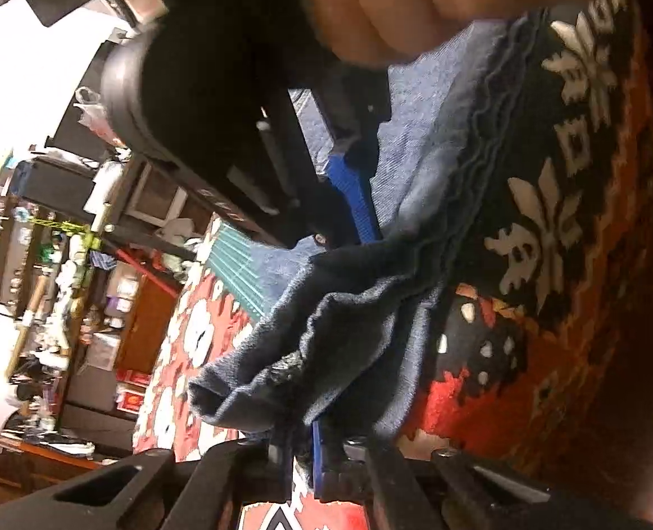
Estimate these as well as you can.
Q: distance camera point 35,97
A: 1.60 meters
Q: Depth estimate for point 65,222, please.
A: 1.63 meters
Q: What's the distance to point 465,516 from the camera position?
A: 0.07 meters
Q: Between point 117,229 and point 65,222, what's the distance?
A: 0.40 meters
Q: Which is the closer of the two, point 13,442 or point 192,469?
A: point 192,469
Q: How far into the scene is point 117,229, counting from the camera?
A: 1.48 meters
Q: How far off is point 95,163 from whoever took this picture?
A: 1.72 meters
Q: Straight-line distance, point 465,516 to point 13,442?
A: 2.22 meters
